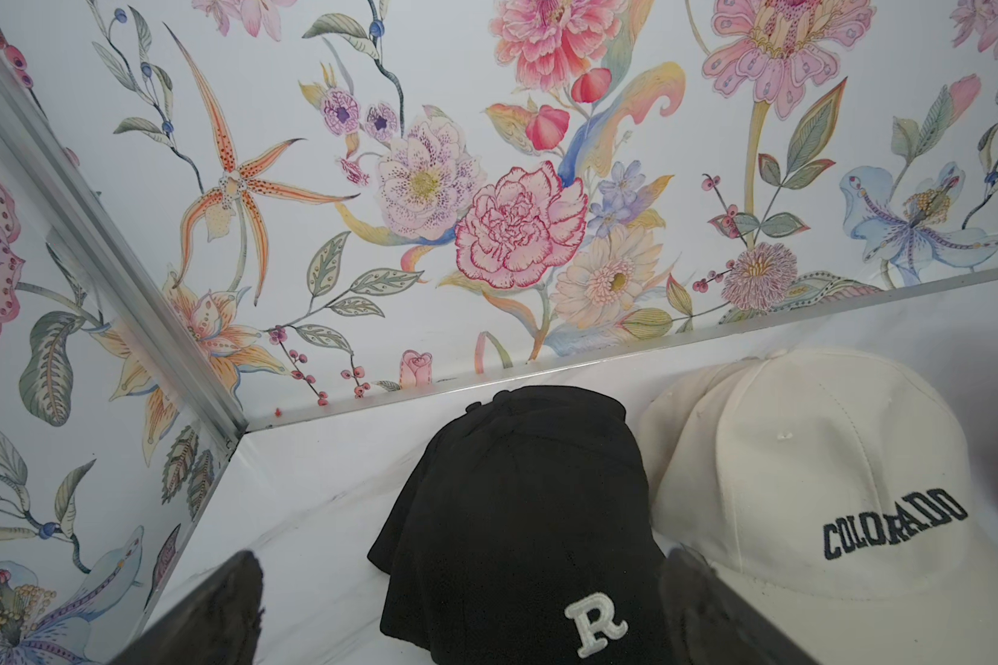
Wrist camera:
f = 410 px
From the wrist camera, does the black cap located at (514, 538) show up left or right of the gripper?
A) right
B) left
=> A)
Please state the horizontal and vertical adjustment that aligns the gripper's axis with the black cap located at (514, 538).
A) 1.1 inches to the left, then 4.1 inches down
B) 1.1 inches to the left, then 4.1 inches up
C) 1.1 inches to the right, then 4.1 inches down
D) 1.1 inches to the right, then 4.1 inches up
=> C)
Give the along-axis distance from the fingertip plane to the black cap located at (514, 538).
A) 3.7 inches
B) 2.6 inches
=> A)
